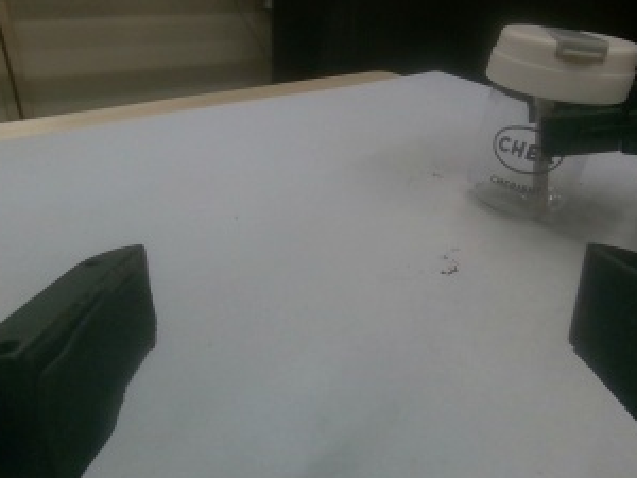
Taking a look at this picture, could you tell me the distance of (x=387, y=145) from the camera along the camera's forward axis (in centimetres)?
41.6

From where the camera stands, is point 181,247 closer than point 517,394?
No

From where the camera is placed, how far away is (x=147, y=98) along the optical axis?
1.615 metres

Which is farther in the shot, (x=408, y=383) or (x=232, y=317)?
(x=232, y=317)

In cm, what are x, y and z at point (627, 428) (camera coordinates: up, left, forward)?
(-7.4, -12.2, 18.1)

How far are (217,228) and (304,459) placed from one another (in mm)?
154

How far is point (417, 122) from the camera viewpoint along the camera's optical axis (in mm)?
483

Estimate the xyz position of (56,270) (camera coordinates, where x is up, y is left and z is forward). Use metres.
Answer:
(-0.016, 0.131, 0.230)

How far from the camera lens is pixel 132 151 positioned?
14.00 inches

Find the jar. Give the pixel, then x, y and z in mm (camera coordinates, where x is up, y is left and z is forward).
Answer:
[546,107], at (78, -136, 273)

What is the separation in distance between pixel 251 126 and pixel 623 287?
382 mm

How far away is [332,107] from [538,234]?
271 mm

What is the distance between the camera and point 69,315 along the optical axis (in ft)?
0.221

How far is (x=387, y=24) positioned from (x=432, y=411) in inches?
44.88

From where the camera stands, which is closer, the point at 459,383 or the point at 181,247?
the point at 459,383

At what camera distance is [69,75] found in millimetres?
1394

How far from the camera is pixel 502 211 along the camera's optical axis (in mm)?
327

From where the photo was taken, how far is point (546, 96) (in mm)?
267
